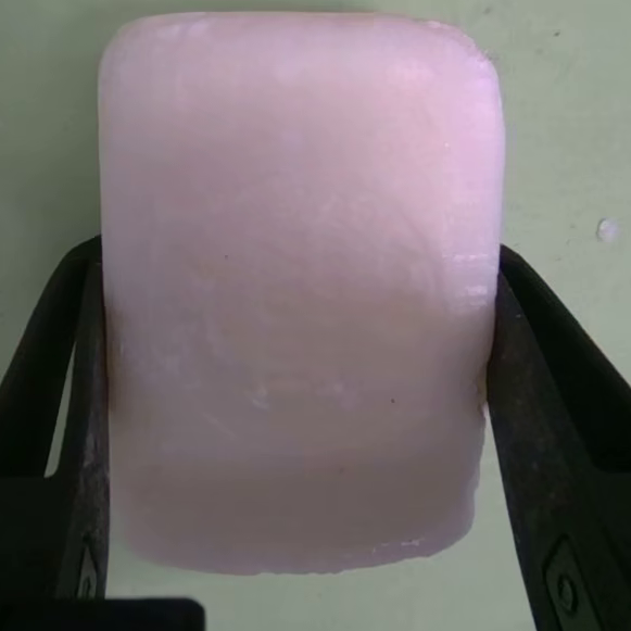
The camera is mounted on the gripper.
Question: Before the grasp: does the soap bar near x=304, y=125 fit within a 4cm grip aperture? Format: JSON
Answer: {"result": false}

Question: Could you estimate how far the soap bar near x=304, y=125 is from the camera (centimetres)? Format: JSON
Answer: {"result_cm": 9.5}

